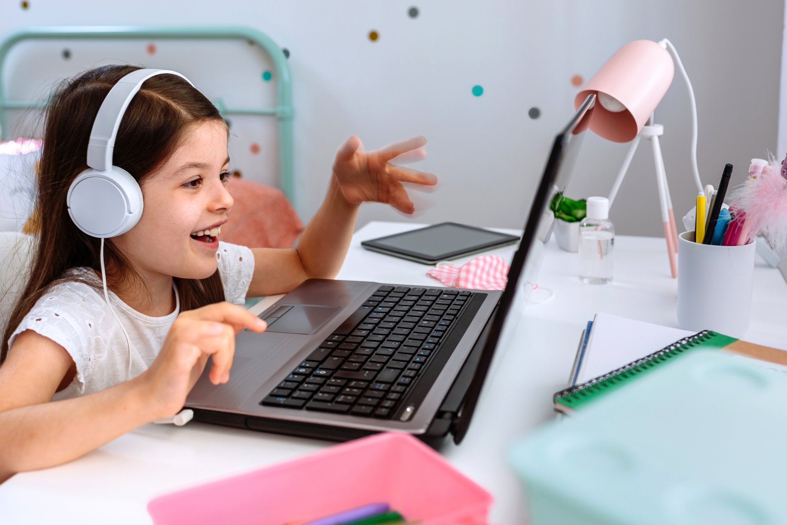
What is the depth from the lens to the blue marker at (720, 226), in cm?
82.2
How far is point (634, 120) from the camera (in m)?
0.97
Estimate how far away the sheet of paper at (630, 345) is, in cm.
71.1
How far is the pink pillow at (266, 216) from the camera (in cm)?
193.8
